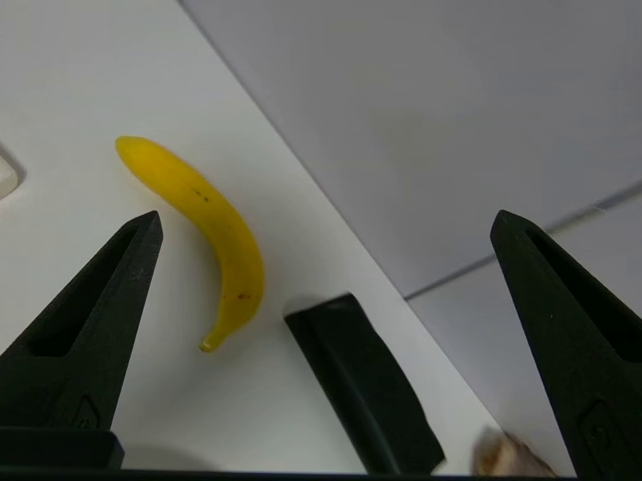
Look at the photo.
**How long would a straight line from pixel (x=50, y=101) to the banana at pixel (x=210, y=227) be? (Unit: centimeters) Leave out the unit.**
19.6

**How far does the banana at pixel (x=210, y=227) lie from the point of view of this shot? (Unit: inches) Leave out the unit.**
14.5

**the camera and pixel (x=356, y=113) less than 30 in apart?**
yes

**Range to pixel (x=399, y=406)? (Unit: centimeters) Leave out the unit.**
37.2

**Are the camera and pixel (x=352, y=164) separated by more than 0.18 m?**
yes

